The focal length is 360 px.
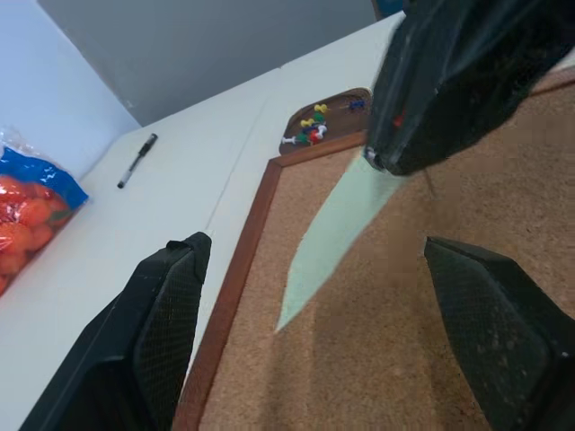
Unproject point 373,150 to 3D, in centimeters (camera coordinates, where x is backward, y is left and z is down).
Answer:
(-7.9, -2.0, -1.5)

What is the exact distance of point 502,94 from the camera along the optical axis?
6.9cm

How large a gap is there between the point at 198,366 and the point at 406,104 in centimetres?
17.7

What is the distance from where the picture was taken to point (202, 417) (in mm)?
173

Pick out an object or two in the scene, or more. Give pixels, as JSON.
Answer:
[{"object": "note", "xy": [333, 237]}]

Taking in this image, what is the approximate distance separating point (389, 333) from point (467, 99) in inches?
4.64

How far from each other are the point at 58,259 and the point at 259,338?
0.37 meters

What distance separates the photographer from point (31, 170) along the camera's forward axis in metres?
0.52

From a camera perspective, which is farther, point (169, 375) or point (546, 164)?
point (546, 164)

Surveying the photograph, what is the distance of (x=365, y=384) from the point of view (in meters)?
0.15

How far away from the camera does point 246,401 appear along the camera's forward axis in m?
0.17

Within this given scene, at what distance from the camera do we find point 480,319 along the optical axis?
7.5cm

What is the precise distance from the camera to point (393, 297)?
6.70 inches

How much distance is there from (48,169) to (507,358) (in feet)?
2.03

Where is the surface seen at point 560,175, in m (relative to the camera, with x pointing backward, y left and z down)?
(-0.171, -0.135, -0.022)

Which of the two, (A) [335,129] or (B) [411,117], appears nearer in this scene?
(B) [411,117]

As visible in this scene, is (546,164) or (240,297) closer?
(546,164)

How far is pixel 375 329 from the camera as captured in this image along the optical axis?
163mm
